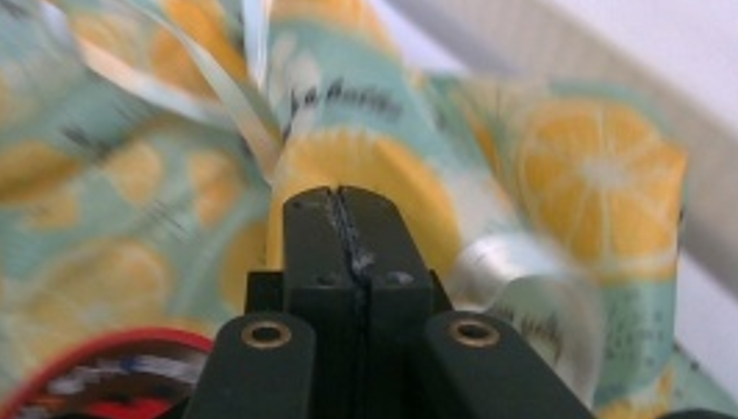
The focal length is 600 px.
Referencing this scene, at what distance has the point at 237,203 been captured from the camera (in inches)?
7.02

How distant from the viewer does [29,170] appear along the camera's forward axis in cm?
18.0

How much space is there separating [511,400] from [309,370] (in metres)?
0.02

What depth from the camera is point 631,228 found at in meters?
0.13

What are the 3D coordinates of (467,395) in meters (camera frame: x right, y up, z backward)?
(0.010, -0.019, -0.064)

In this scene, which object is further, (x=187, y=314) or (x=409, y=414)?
(x=187, y=314)

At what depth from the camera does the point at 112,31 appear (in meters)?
0.18

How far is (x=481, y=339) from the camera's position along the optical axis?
0.07m

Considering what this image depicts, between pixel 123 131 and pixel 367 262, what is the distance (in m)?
0.13

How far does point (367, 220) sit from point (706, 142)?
112mm

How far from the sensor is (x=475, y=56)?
224 millimetres

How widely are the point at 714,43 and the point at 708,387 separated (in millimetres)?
127

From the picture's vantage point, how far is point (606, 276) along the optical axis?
129 millimetres

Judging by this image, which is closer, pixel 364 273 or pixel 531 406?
pixel 531 406

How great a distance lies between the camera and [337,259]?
0.283 feet

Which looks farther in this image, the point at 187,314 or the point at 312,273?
the point at 187,314

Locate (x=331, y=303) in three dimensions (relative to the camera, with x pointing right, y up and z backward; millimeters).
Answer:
(-5, -12, -79)

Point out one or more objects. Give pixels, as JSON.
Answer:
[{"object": "cloth", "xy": [572, 167]}, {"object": "red lid", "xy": [115, 367]}]
